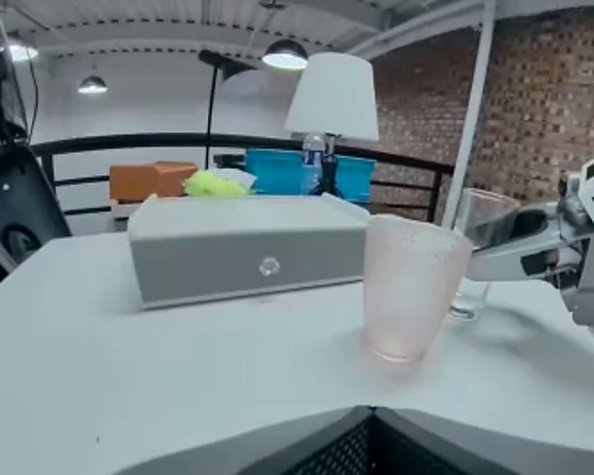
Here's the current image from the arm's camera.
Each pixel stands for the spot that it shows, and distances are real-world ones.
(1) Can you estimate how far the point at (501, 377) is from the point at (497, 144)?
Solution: 2.290 m.
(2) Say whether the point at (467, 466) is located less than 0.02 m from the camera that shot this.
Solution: No.
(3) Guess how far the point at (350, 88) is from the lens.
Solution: 0.535 m.
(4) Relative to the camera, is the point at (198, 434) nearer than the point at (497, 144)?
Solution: Yes.
